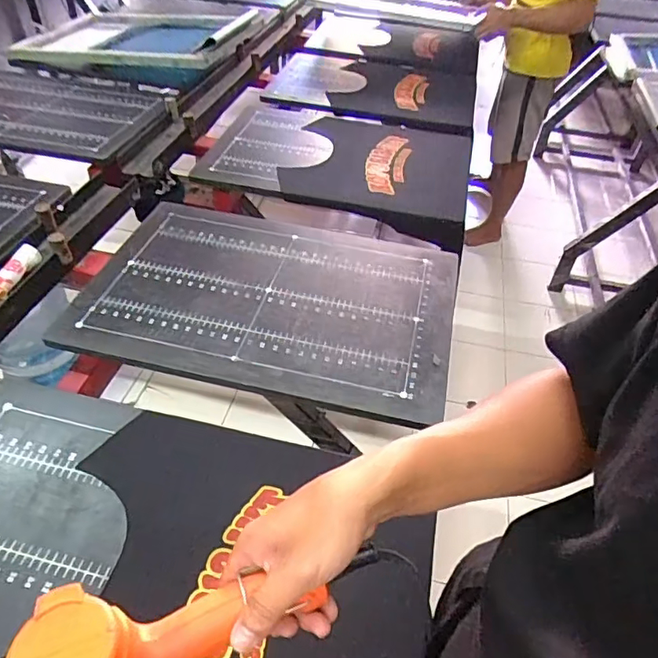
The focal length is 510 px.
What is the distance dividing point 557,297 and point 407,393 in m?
1.893

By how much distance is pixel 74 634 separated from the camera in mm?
289

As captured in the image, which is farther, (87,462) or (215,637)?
(87,462)

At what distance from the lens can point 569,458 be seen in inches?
16.14

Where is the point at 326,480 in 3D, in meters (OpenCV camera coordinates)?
(-0.002, 0.104, 0.352)

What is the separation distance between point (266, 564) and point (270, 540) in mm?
15

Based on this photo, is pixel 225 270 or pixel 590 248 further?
pixel 590 248

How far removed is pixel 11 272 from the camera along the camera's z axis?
841mm

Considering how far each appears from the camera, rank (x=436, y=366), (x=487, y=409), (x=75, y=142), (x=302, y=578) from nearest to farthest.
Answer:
(x=302, y=578) → (x=487, y=409) → (x=436, y=366) → (x=75, y=142)

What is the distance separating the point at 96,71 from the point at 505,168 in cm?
176.7

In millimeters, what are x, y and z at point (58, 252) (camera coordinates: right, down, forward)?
(-462, -131, 874)

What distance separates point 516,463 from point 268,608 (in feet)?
0.692

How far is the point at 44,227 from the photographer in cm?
93.9

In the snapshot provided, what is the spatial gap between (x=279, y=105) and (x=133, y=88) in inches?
16.11

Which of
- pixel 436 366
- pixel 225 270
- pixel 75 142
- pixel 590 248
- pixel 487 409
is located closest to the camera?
pixel 487 409

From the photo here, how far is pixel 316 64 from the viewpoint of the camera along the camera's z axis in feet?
5.270

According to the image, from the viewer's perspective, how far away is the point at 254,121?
4.473ft

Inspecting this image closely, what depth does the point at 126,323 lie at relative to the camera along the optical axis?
0.803 meters

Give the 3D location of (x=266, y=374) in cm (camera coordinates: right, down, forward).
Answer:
(-9.0, 6.6, 74.1)

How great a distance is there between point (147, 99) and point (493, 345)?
1523mm

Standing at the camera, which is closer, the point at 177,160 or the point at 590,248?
the point at 177,160

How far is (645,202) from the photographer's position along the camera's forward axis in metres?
2.083

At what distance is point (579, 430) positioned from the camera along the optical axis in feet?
1.339
